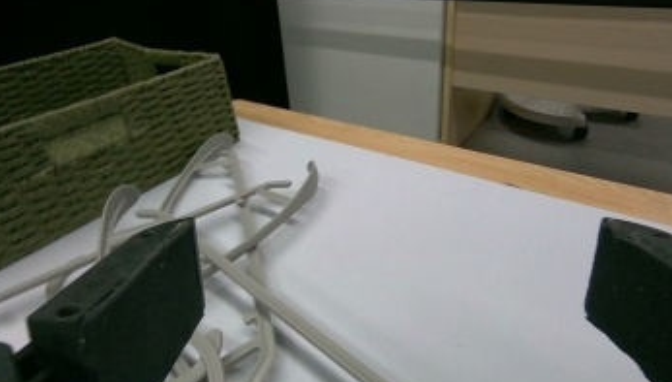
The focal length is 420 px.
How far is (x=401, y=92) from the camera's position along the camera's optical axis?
1626 millimetres

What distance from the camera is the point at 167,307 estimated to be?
79 mm

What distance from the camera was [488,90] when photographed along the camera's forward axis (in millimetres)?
1460

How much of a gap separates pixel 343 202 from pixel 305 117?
27.9 cm

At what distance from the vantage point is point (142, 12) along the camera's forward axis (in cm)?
134.0

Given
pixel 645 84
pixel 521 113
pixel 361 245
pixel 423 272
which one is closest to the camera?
pixel 423 272

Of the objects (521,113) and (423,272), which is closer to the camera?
(423,272)

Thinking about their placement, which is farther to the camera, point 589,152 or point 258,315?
point 589,152

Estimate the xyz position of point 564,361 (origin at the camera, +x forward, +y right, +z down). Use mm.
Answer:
(271, 154, 115)

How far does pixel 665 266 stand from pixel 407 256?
12.12 inches

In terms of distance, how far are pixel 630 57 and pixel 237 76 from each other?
131.5cm

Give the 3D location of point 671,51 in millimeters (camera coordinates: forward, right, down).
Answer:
(1113, 915, -381)

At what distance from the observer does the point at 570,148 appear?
1678 millimetres

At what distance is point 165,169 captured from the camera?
52.6cm

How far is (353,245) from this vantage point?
0.396 metres

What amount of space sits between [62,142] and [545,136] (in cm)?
179.6

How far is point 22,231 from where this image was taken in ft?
1.375

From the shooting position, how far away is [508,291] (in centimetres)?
32.9

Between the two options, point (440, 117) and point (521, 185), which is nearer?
point (521, 185)

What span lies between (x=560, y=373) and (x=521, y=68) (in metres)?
1.297

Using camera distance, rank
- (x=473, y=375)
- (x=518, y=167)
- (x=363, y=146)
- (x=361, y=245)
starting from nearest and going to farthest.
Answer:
1. (x=473, y=375)
2. (x=361, y=245)
3. (x=518, y=167)
4. (x=363, y=146)

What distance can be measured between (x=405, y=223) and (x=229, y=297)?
179 millimetres

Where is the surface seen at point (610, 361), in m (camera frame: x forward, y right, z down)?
(0.267, 0.184, 0.114)
